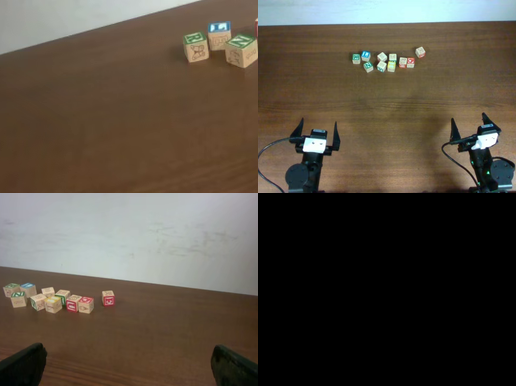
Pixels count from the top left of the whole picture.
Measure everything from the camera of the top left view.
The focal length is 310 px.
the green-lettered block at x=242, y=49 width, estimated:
40 mm
